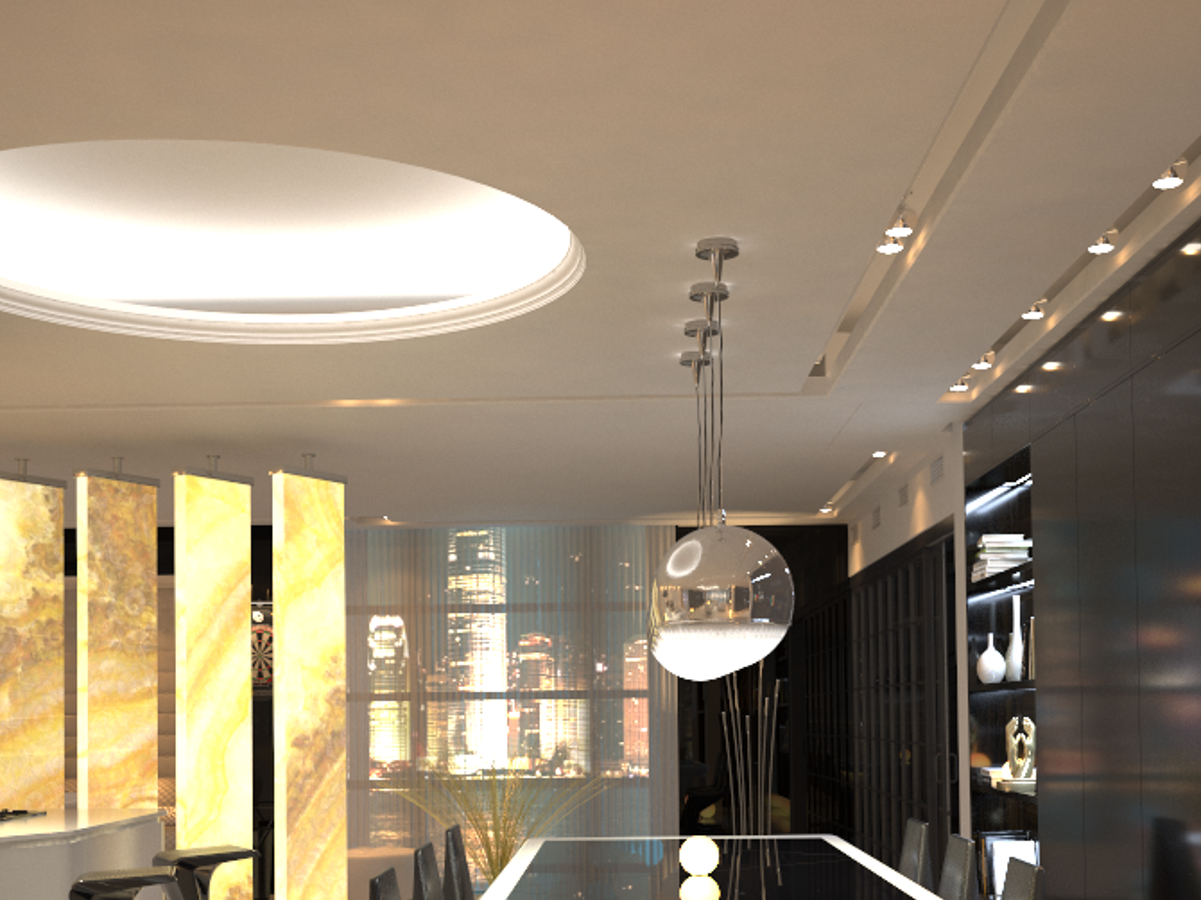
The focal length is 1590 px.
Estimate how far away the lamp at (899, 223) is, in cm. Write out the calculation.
Opposite edges: (905, 199), (878, 253)
Real span: about 17.8 cm
Apparent span = sqrt((905 - 878)^2 + (253 - 199)^2) = 60 px
Depth = focal length * real span / apparent span = 1590 * 17.8 / 60 = 471.7 cm
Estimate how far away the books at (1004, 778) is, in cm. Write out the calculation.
Opposite edges: (979, 774), (1036, 781)
Real span: about 25.8 cm
Apparent span = sqrt((1036 - 979)^2 + (781 - 774)^2) = 57 px
Depth = focal length * real span / apparent span = 1590 * 25.8 / 57 = 719.7 cm
